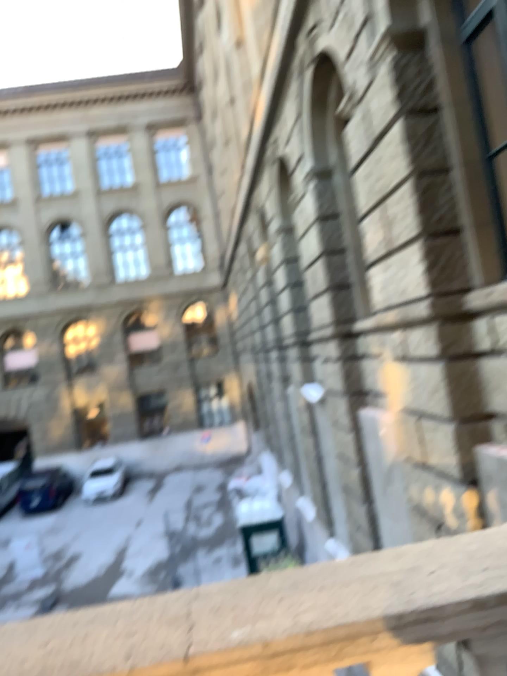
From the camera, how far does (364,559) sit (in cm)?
137

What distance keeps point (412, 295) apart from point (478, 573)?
12.5 feet

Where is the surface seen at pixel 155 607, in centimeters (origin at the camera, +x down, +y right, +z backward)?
(64, -22, -133)

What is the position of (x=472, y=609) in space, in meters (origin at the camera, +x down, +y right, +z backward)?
(0.59, 0.47, -1.20)

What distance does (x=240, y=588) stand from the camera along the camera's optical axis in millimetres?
1342

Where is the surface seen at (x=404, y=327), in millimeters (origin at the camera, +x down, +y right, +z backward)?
(-28, 1319, -4957)

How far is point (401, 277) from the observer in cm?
496

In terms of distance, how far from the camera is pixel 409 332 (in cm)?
489

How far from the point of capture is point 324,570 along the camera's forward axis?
1312 mm

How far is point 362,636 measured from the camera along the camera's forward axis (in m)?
1.14

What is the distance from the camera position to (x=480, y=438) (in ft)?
15.0

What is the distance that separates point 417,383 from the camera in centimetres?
490

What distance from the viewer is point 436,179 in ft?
15.6

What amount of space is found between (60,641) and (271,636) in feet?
1.48
